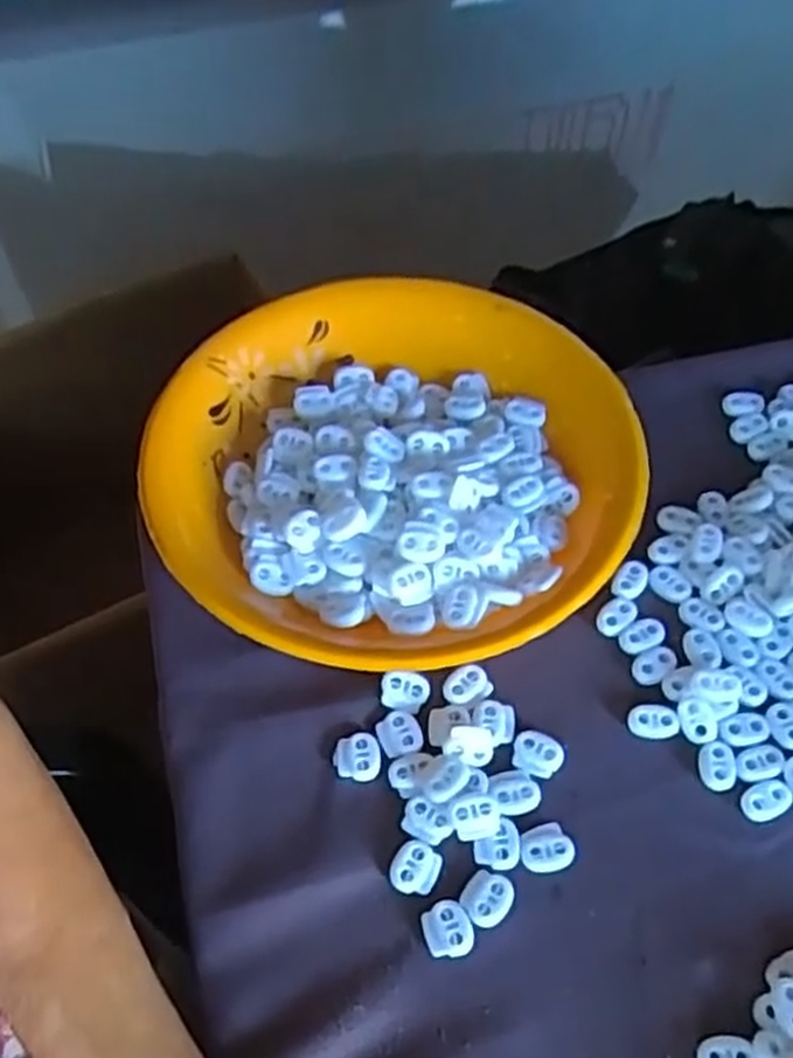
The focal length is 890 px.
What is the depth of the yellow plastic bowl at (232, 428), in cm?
45.1
